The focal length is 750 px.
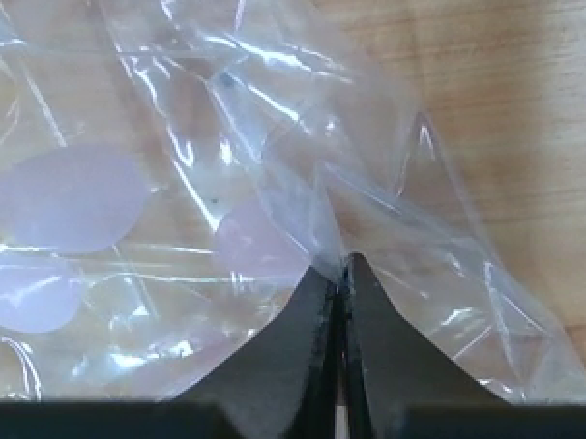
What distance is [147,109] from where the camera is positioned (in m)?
0.152

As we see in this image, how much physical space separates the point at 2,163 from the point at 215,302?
5.5 cm

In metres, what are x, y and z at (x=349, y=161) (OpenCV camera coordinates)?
(0.011, -0.011, 0.146)

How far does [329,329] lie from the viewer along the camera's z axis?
0.109 m

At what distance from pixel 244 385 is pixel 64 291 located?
4.12 inches

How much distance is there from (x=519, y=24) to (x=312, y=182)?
0.050 meters

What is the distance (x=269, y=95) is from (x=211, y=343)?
6.3cm

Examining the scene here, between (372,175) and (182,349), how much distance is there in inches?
2.57

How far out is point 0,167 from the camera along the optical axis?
0.550 feet

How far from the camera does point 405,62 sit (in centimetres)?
13.3

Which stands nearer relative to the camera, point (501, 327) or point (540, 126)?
point (540, 126)

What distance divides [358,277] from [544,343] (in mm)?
50

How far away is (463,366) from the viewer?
16.1 cm

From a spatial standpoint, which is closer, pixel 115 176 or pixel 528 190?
pixel 528 190

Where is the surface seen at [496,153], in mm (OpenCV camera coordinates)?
(38, -12, 138)

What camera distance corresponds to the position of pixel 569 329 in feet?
0.498

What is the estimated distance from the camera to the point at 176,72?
0.146 meters

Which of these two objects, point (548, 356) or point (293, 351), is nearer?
point (293, 351)

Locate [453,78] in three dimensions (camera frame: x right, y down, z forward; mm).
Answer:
(29, -25, 133)

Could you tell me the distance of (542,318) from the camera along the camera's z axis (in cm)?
15.2

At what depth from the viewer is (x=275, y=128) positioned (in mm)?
147

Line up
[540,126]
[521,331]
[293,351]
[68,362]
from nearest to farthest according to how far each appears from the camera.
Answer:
[293,351] → [540,126] → [521,331] → [68,362]

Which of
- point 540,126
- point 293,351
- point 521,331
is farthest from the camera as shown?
point 521,331
